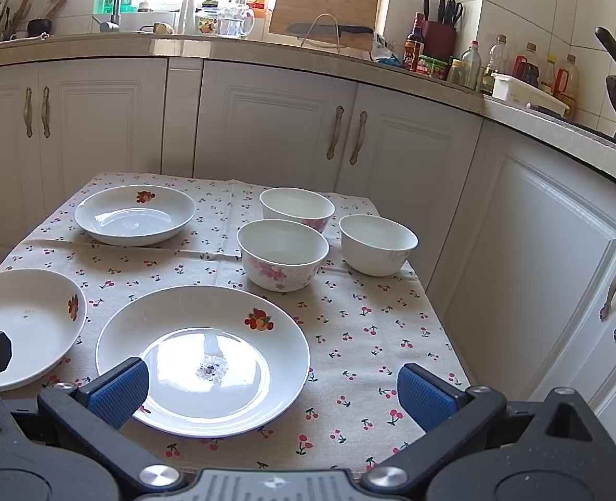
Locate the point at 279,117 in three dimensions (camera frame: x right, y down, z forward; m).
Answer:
(-0.066, -0.332, 0.930)

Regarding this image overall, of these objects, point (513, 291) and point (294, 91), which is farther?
point (294, 91)

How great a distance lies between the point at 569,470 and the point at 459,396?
46mm

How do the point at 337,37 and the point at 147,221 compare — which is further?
the point at 337,37

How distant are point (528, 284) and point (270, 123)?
0.722 meters

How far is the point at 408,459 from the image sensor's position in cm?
6.0

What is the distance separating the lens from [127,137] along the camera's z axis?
0.898 meters

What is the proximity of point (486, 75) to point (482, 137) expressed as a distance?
0.986ft

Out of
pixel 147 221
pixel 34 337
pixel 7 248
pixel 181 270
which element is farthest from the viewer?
pixel 7 248

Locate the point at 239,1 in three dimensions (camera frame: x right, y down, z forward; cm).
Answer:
(-21.8, -88.5, 115.0)

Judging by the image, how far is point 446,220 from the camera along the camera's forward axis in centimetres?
112.0

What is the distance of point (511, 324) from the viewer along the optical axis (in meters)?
0.804

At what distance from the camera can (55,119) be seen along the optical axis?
2.741 feet

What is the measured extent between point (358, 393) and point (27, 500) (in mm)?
324

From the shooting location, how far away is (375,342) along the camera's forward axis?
40.2 cm

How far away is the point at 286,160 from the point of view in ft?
3.241

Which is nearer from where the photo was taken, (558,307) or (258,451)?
(258,451)

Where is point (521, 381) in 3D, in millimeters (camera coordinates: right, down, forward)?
(480, 277, 729)

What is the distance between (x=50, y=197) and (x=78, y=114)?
0.886ft

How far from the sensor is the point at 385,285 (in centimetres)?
50.7

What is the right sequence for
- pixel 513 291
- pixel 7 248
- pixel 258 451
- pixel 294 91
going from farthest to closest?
pixel 7 248
pixel 294 91
pixel 513 291
pixel 258 451

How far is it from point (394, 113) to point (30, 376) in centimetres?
95.3

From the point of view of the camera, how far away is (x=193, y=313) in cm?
36.9
